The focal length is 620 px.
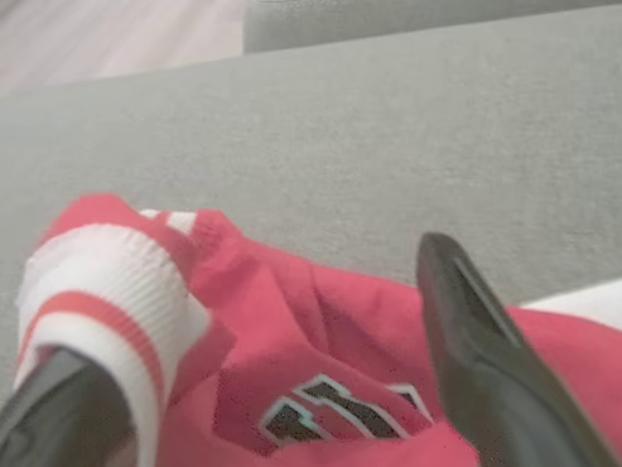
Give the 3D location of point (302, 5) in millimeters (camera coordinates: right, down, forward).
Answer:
(-8, -206, 553)

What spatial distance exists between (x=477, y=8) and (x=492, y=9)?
0.039 feet

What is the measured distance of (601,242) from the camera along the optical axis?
214mm

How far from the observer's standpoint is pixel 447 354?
0.285ft

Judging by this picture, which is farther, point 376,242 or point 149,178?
point 149,178

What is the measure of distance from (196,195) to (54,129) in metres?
0.192

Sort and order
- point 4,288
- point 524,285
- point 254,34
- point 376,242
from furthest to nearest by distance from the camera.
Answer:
point 254,34
point 4,288
point 376,242
point 524,285

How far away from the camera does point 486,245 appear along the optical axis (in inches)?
8.99

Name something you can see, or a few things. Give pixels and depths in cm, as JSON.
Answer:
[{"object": "striped white cuff", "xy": [111, 297], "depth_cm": 8.8}]

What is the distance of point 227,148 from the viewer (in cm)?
33.5

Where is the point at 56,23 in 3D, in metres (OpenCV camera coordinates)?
(-0.739, -0.609, 1.742)

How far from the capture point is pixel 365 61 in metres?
0.367

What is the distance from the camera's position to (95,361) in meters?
0.081

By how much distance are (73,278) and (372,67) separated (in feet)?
0.969

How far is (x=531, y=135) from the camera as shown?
0.864 feet

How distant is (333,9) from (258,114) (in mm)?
231

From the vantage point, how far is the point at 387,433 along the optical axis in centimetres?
18.5

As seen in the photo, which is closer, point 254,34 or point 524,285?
point 524,285
